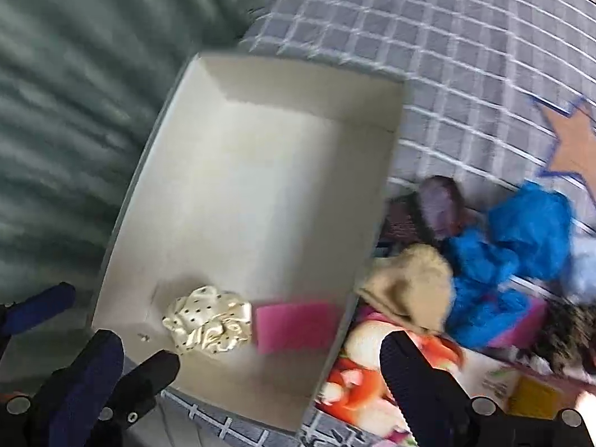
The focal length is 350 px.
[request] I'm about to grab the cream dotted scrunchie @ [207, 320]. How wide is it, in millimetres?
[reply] 82
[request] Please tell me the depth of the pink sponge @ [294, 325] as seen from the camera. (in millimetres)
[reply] 299
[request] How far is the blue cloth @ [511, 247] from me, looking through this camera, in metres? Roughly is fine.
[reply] 0.24
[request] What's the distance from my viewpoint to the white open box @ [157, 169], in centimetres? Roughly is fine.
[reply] 31
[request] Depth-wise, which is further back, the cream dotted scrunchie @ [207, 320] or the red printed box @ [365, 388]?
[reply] cream dotted scrunchie
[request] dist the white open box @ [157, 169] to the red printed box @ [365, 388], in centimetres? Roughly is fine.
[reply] 26
